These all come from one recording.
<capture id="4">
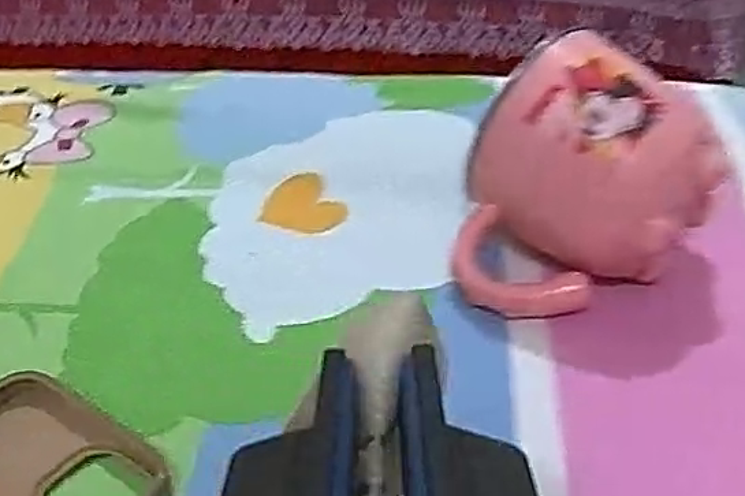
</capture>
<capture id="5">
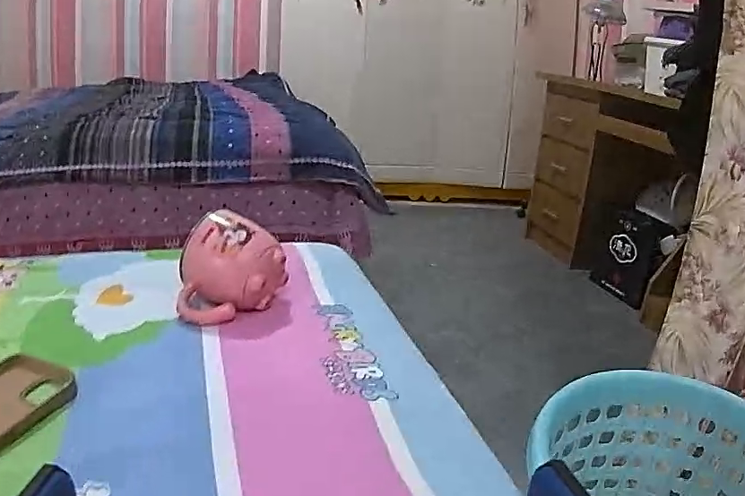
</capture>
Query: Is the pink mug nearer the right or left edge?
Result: left
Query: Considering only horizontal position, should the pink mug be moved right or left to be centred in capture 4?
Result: left
